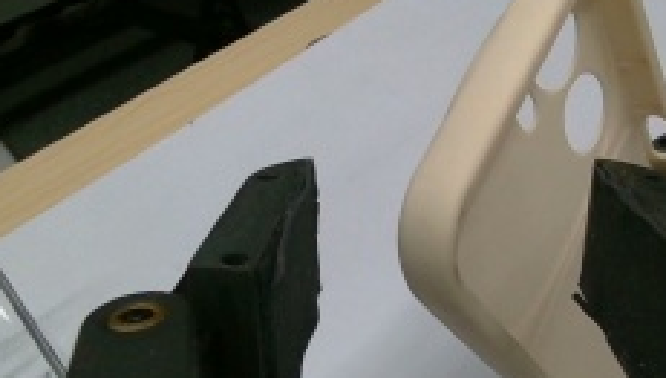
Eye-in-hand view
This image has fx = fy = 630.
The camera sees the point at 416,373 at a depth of 28.0 cm.
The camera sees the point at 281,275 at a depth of 8.4 cm.
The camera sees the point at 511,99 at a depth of 10.1 cm.
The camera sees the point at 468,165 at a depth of 9.7 cm.
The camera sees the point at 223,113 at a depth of 45.7 cm.
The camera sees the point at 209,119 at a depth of 45.4 cm.
